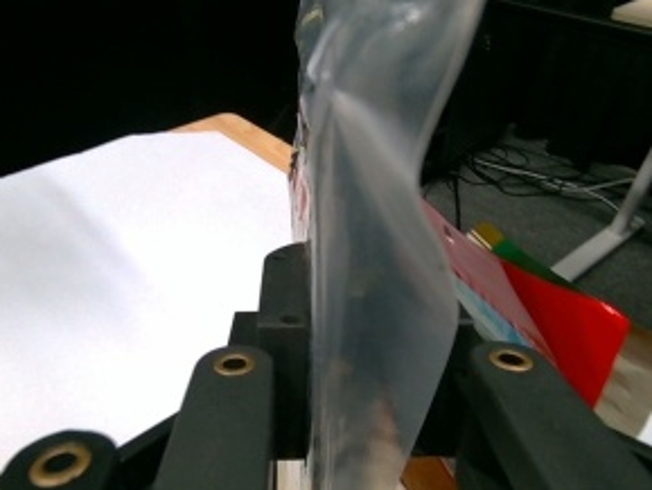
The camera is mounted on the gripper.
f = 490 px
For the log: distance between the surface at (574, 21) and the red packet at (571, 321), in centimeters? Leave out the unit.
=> 107.4
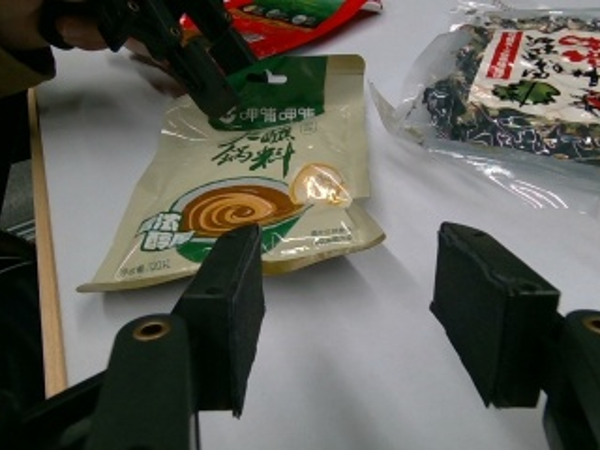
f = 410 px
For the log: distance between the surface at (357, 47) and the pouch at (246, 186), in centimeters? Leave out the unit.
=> 19.3
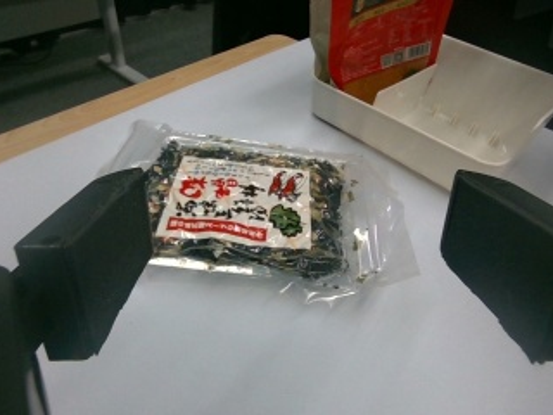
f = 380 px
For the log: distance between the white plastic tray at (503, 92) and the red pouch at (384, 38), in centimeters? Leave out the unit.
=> 14.7
